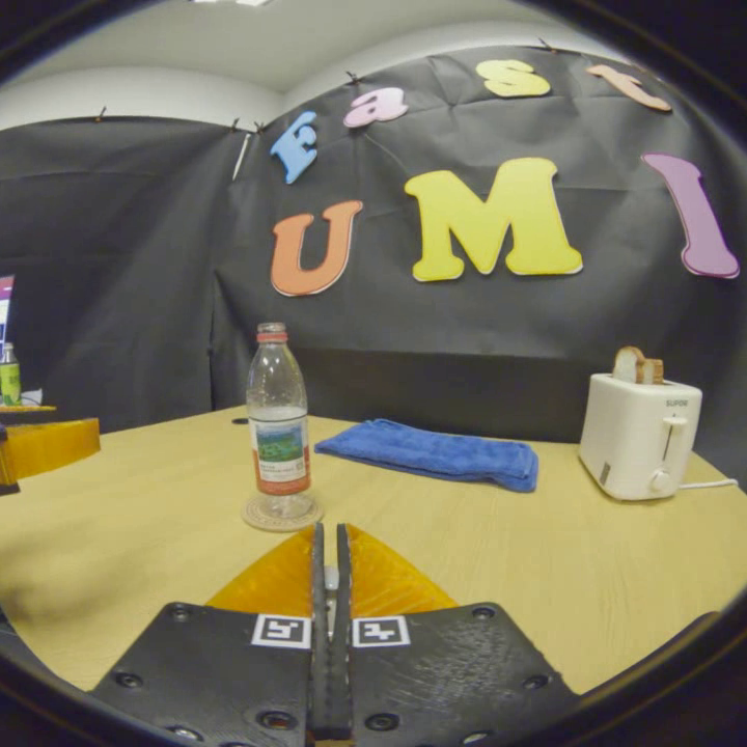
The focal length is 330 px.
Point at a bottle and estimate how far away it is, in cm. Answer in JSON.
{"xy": [274, 395], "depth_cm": 31.4}
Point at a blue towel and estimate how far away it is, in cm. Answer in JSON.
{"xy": [389, 444], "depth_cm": 53.1}
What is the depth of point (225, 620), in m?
0.061
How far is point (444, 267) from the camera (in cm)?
60.4
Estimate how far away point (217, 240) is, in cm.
102.3
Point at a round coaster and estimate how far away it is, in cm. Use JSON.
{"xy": [260, 520], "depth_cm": 31.4}
